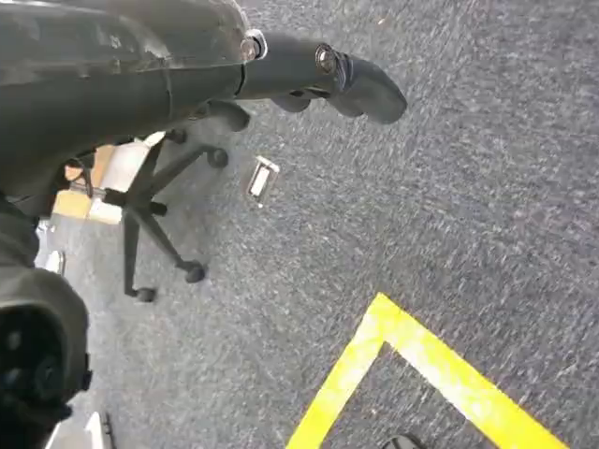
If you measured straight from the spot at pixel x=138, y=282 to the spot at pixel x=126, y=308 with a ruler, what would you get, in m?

0.11 m

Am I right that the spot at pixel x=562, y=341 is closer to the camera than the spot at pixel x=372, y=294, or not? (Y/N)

Y

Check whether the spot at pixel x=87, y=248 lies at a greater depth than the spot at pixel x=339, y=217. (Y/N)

Y

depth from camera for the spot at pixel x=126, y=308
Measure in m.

1.43 m

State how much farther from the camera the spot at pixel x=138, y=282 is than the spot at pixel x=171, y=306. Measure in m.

0.20 m

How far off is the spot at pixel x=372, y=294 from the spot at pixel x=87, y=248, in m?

1.63 m

